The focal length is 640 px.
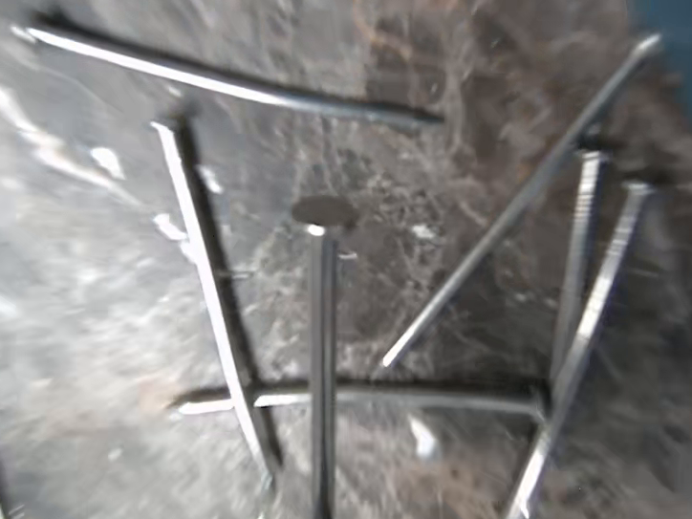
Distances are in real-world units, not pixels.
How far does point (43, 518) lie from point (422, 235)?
102 millimetres

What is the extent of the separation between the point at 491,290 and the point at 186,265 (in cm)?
5.9

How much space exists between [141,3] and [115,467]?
9.0cm

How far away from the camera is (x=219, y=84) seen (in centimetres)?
11.1

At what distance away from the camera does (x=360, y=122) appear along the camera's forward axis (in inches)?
4.53

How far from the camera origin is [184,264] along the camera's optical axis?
125 mm

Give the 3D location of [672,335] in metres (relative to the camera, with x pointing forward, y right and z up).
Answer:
(0.126, 0.061, -0.013)

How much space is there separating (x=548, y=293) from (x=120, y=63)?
0.289 feet

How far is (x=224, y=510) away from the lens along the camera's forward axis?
5.58 inches

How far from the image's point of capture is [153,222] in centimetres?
12.2

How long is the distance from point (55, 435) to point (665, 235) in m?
0.127

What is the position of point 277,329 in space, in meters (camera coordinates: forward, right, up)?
(0.128, -0.014, -0.012)

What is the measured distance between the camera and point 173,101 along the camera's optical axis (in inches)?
4.53

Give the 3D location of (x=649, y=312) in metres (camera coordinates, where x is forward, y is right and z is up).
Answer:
(0.125, 0.056, -0.009)

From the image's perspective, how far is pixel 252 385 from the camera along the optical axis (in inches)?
5.21

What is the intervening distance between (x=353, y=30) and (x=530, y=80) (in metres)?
0.032

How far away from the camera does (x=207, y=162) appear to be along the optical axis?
118 millimetres

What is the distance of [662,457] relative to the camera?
5.29 inches
